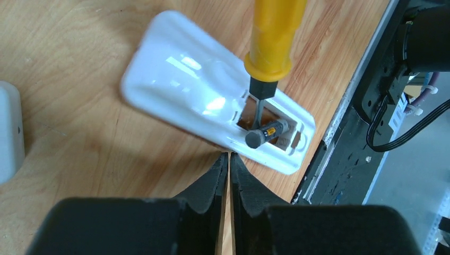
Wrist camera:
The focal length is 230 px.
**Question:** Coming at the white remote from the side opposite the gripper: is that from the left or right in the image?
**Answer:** Left.

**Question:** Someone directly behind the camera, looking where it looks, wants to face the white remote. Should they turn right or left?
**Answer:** Left.

